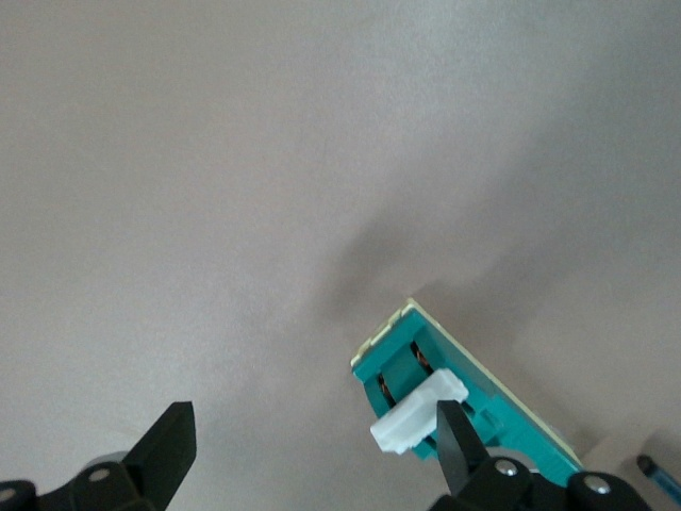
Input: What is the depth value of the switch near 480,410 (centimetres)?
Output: 16.9 centimetres
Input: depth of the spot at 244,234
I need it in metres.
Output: 0.218 metres
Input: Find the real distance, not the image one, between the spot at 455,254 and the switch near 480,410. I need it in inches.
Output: 2.9 inches
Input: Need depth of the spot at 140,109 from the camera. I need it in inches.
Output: 8.5 inches
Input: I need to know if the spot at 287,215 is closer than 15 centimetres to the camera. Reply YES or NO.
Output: NO
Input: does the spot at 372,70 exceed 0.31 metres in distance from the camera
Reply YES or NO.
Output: NO
